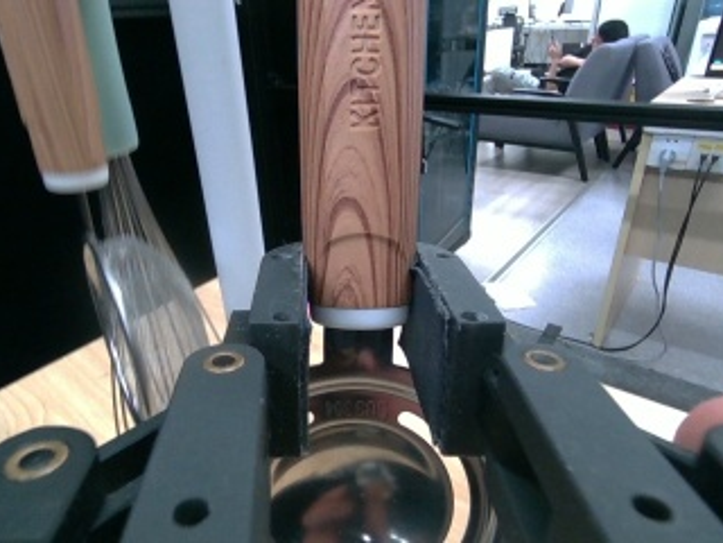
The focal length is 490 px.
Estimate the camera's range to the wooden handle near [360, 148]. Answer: Approx. 9.1 centimetres
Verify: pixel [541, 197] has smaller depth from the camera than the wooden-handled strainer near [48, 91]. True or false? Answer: False
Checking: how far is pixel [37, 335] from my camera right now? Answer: Approx. 112.1 centimetres
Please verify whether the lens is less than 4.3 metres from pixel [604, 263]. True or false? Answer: True
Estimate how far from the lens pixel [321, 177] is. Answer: Approx. 9.3 centimetres
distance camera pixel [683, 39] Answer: Approx. 378.8 centimetres
